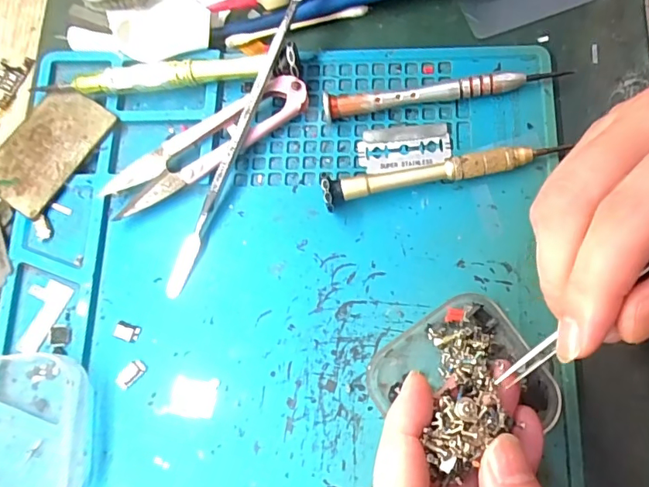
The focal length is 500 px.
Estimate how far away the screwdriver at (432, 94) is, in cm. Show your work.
Opposite edges: (322, 107), (571, 75)
True span across the view ≈ 11.6 cm
Span in the image = √((571 - 322)² + (107 - 75)²) = 251 px
Depth = focal length · true span / span in the image = 500 · 11.6 / 251 = 23.1 cm
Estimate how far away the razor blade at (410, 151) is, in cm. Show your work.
Opposite edges: (356, 152), (451, 140)
True span across the view ≈ 4.4 cm
Span in the image = √((451 - 356)² + (152 - 140)²) = 96 px
Depth = focal length · true span / span in the image = 500 · 4.4 / 96 = 22.9 cm
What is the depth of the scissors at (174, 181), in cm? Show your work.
Opposite edges: (113, 217), (308, 95)
True span across the view ≈ 10.6 cm
Span in the image = √((308 - 113)² + (217 - 95)²) = 230 px
Depth = focal length · true span / span in the image = 500 · 10.6 / 230 = 23.0 cm
